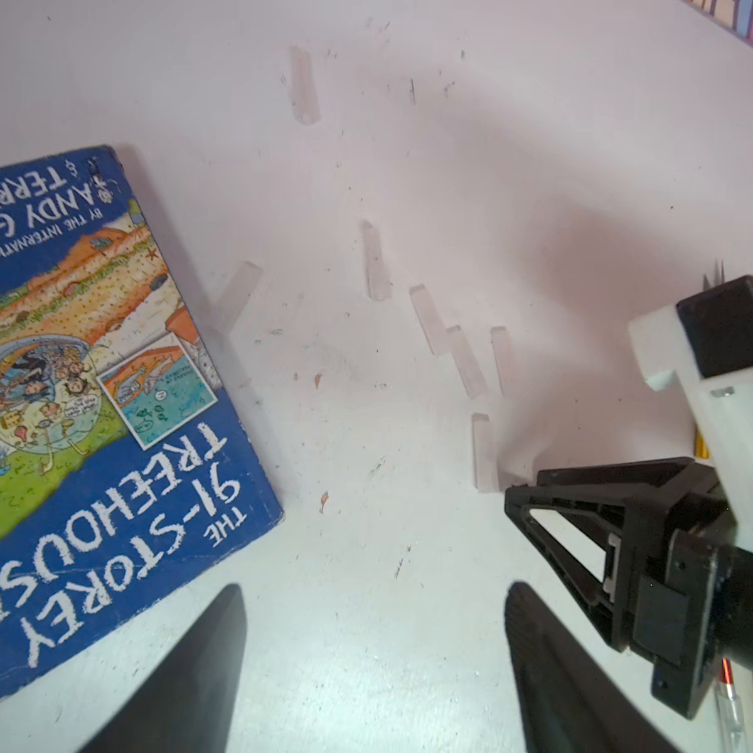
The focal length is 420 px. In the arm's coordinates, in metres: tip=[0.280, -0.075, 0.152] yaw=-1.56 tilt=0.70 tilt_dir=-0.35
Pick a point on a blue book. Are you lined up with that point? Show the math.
Blue book: at (31, 411)
Going straight down, the gripper lands at: (300, 519)
Error right in the picture ≈ -0.118 m
Error up in the picture ≈ 0.049 m
Picture right, in the arm's axes = (cos(yaw), sin(yaw)) = (cos(-1.56), sin(-1.56)) = (0.011, -1.000)
Picture up, in the arm's axes = (-sin(yaw), cos(yaw)) = (1.000, 0.011)
Move = error right · picture right + error up · picture up = -0.118 · (0.011, -1.000) + 0.049 · (1.000, 0.011) = (0.048, 0.119) m
Goal = tip + move = (0.280, -0.075) + (0.048, 0.119) = (0.328, 0.044) m
Length of the move = √(0.048² + 0.119²) = 0.128 m
Lined up (within 0.02 m)? 0.128 ≥ 0.02, so no
